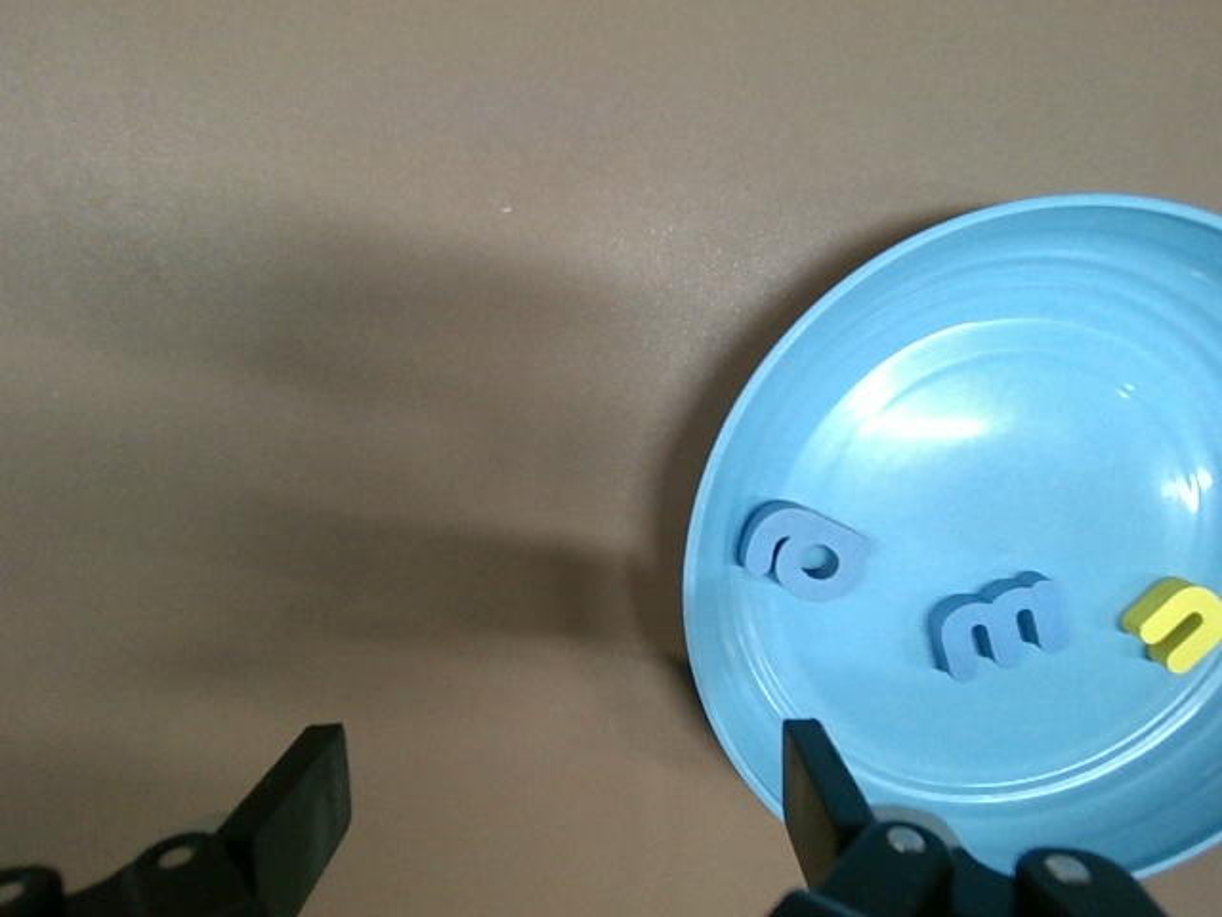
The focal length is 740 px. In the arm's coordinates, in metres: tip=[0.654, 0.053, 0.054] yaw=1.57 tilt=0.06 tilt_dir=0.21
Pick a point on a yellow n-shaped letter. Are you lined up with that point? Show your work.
Yellow n-shaped letter: pixel (1177, 616)
Where the gripper would land: (574, 630)
Gap right in the picture ~ 0.176 m
Gap up in the picture ~ 0.003 m
Picture right, in the arm's axes = (cos(yaw), sin(yaw)) = (cos(1.57), sin(1.57)) = (0.001, 1.000)
Picture up, in the arm's axes = (-sin(yaw), cos(yaw)) = (-1.000, 0.001)
Move = gap right * picture right + gap up * picture up = 0.176 * (0.001, 1.000) + 0.003 * (-1.000, 0.001) = (-0.003, 0.176) m
Target = tip + move = (0.654, 0.053) + (-0.003, 0.176) = (0.651, 0.229) m
Distance to move = sqrt((-0.003)**2 + 0.176**2) = 0.176 m
Lined up (within 0.02 m)? 0.176 >= 0.02, so no
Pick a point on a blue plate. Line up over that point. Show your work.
Blue plate: pixel (995, 405)
Where the gripper would land: (574, 630)
Gap right in the picture ~ 0.120 m
Gap up in the picture ~ 0.065 m
Picture right, in the arm's axes = (cos(yaw), sin(yaw)) = (cos(1.57), sin(1.57)) = (0.001, 1.000)
Picture up, in the arm's axes = (-sin(yaw), cos(yaw)) = (-1.000, 0.001)
Move = gap right * picture right + gap up * picture up = 0.120 * (0.001, 1.000) + 0.065 * (-1.000, 0.001) = (-0.065, 0.120) m
Target = tip + move = (0.654, 0.053) + (-0.065, 0.120) = (0.589, 0.173) m
Distance to move = sqrt((-0.065)**2 + 0.120**2) = 0.136 m
Lined up before the move (within 0.02 m)? 0.136 >= 0.02, so no
